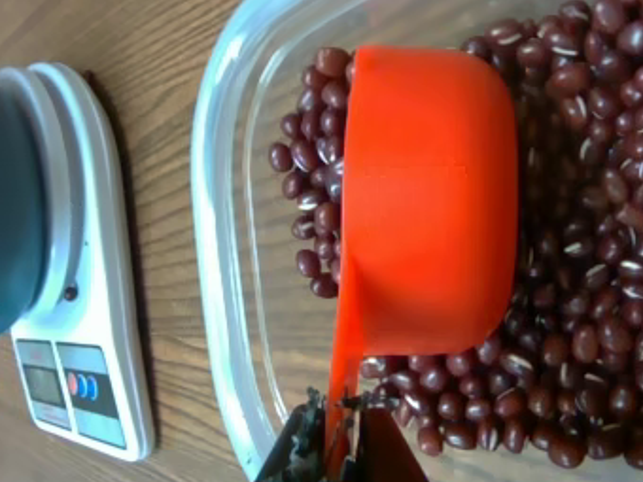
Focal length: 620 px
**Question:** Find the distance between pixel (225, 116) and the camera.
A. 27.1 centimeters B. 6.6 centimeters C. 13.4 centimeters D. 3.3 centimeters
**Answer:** C.

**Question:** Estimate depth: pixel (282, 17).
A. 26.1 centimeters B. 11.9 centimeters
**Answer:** B.

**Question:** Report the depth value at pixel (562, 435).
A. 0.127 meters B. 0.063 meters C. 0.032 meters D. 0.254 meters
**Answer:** A.

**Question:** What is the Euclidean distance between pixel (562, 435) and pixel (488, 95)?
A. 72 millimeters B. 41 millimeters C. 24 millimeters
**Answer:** A.

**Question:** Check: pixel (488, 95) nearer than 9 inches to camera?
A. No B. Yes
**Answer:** B.

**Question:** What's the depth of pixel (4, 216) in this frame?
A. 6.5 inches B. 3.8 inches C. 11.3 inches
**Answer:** C.

